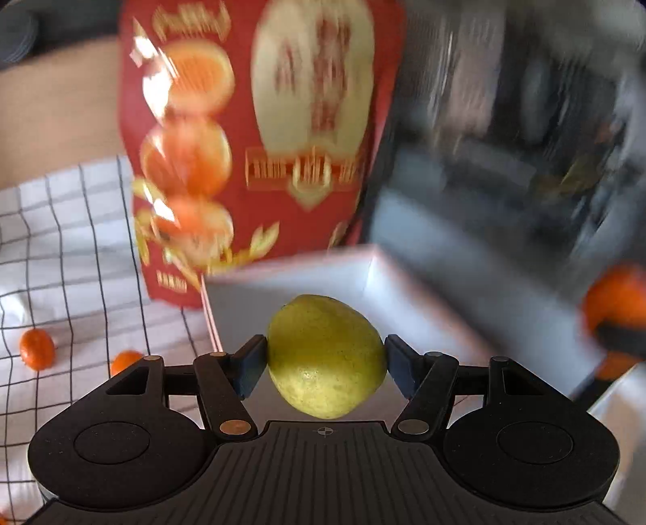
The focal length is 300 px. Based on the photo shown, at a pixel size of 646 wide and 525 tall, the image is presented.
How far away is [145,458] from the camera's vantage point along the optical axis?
4.5cm

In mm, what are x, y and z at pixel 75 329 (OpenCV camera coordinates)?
(-280, 70, 250)

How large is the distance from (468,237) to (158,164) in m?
0.30

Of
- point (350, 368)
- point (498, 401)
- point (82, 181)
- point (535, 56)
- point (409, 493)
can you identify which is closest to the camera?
point (409, 493)

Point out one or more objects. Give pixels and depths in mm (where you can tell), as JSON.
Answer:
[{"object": "bag", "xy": [258, 133], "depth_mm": 237}, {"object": "cloth", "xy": [60, 242]}]

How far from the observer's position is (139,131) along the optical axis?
212mm

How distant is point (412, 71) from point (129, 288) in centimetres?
41.9

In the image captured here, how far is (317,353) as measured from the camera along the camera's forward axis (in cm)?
11.9

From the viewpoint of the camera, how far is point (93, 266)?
27.4 cm

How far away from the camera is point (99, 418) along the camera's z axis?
5.2 cm

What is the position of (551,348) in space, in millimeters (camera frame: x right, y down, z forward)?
(198, 71, 201)

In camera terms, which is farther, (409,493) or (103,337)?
(103,337)

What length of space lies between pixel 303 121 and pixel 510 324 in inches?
10.38

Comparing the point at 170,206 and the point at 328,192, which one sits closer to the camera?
the point at 170,206

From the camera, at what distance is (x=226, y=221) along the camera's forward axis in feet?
0.88

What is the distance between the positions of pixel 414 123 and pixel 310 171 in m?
0.17

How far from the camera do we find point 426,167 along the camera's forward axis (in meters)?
0.36

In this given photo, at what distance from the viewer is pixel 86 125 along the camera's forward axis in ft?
0.74
